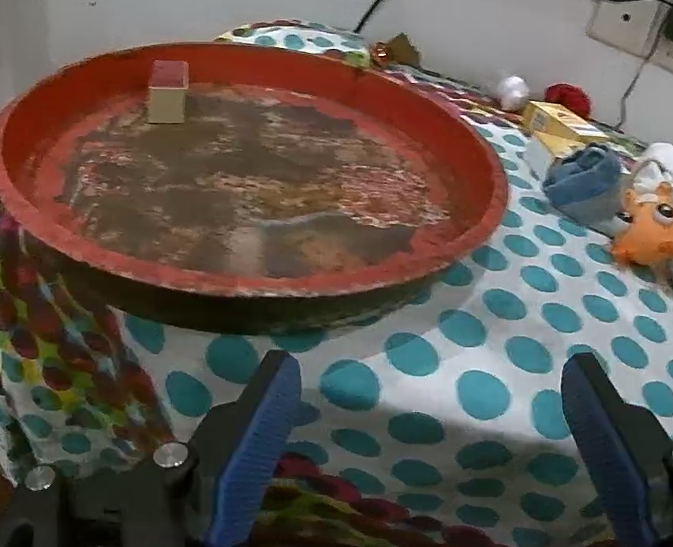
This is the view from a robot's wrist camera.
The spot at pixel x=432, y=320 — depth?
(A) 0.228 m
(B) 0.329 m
(A) 0.228 m
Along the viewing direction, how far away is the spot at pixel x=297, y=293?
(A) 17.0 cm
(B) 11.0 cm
(A) 17.0 cm
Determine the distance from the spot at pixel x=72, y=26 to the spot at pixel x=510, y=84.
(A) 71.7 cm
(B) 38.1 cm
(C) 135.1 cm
(A) 71.7 cm
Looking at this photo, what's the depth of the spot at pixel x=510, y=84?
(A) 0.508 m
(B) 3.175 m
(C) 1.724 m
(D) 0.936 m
(A) 0.508 m
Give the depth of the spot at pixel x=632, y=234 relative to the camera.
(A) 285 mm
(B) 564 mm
(A) 285 mm
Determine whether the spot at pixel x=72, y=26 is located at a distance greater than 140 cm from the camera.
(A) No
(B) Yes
(A) No
